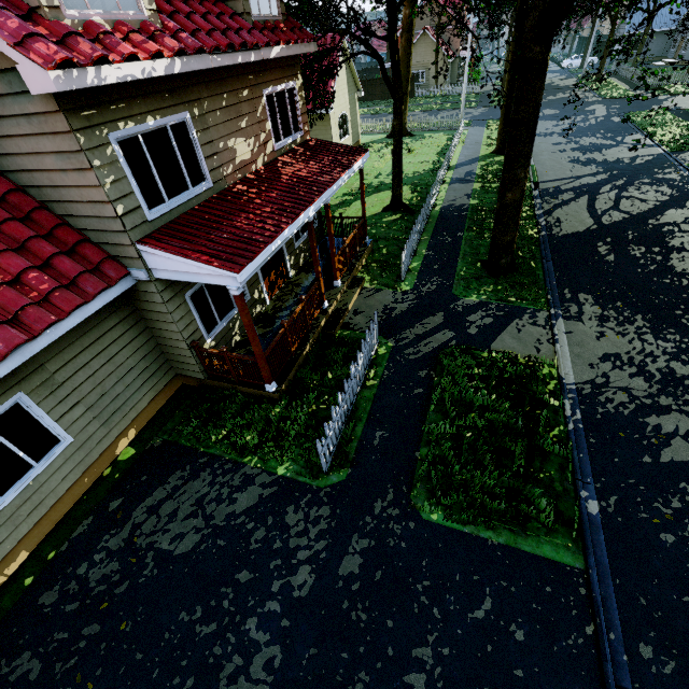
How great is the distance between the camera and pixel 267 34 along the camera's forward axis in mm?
8211

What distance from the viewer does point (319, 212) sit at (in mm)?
13055

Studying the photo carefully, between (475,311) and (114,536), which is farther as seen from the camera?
(475,311)

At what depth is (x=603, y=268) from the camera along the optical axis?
11320 mm

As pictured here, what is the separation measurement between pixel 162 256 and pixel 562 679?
28.2 feet

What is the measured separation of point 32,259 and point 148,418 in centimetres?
398

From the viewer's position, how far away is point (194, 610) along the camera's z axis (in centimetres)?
521

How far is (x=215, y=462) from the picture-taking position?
7.06 m

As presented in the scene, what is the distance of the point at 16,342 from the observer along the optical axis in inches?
196

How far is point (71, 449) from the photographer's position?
6.50m

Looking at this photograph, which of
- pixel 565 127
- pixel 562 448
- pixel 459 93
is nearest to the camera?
pixel 562 448

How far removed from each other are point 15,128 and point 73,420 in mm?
4874

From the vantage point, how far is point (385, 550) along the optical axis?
18.5 ft

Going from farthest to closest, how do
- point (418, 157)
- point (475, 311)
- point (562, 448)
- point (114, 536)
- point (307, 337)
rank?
1. point (418, 157)
2. point (475, 311)
3. point (307, 337)
4. point (562, 448)
5. point (114, 536)

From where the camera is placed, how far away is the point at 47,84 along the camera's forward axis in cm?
430

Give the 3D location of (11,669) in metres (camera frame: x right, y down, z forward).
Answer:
(-4.72, 4.59, 4.88)

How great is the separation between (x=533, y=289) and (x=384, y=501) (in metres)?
8.22

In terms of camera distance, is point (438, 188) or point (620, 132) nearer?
point (438, 188)

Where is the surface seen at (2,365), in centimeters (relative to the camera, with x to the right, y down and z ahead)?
(-490, 30, 494)

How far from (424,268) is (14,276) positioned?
10.7 meters

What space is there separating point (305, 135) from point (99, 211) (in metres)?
7.67

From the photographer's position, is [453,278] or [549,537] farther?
[453,278]

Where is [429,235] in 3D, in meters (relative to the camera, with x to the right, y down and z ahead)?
(3.48, -4.51, 14.20)
